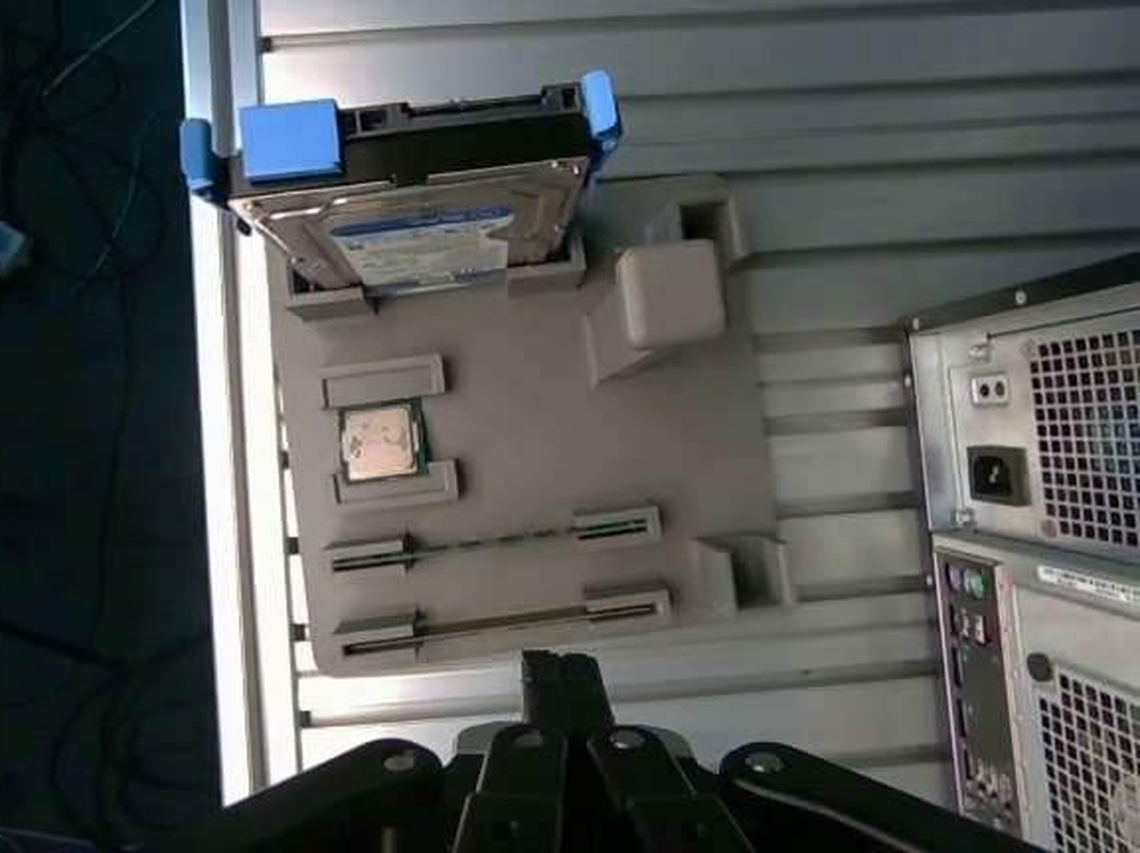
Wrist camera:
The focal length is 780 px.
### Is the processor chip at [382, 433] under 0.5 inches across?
no

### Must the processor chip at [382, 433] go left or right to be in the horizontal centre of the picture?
right

